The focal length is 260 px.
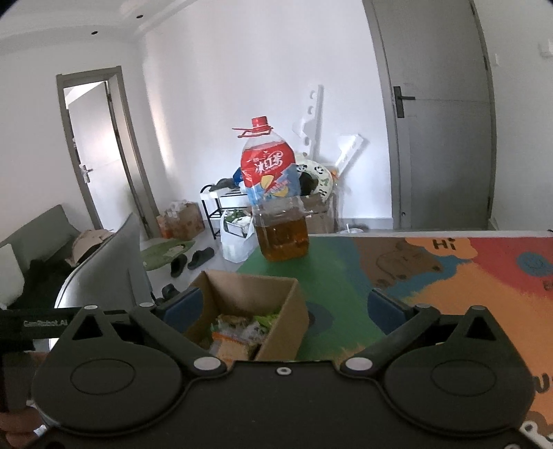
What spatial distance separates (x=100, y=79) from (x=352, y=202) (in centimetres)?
280.5

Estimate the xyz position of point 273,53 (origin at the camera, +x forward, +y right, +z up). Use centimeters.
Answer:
(164.9, -8.5, 133.6)

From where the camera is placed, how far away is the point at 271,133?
47.1 cm

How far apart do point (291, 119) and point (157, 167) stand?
159.4cm

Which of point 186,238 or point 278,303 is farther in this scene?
point 186,238

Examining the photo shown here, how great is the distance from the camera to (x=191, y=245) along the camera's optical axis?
2383 millimetres

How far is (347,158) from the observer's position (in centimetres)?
177.1

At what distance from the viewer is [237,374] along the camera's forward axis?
5.3 cm

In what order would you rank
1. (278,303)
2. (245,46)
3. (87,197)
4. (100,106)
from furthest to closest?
(100,106) > (87,197) > (245,46) > (278,303)

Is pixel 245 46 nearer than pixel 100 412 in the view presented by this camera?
No

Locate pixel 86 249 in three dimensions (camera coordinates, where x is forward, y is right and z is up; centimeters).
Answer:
(137.5, -134.3, -14.6)

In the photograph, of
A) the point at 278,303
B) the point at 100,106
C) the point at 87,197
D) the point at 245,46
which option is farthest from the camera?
the point at 100,106

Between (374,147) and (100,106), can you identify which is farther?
(100,106)

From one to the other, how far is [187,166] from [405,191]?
203.0 centimetres

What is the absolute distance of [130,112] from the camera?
2.18m

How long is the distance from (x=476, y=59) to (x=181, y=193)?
297.8cm

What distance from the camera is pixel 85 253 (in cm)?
135.6

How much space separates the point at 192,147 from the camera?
2.30 m

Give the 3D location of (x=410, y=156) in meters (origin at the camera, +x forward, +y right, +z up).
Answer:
(1.679, 0.918, 0.524)

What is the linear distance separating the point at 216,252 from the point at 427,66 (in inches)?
87.83

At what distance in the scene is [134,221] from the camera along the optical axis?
0.58 m

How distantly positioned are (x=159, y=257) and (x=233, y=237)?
0.89 m

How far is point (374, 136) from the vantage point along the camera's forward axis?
171.4 centimetres
